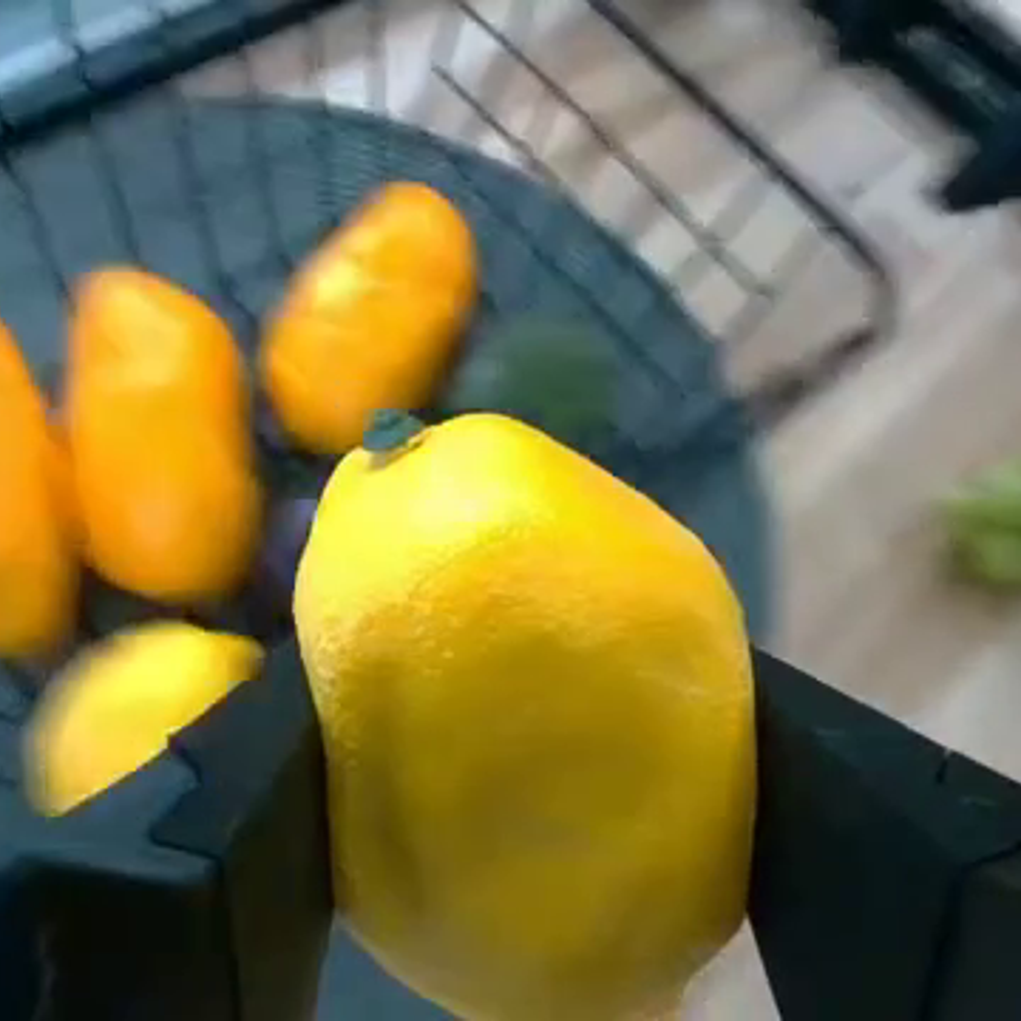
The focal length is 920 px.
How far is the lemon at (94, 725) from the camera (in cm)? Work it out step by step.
Real size ≈ 6.3 cm
Endpoints: (29, 779), (208, 631)
Size in the image = √((208 − 29)² + (779 − 631)²) = 232 px
Distance = focal length × real size / size in the image = 920 × 6.3 / 232 = 25.0 cm
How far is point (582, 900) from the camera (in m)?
0.085
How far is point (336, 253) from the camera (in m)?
0.323
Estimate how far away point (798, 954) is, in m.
0.080
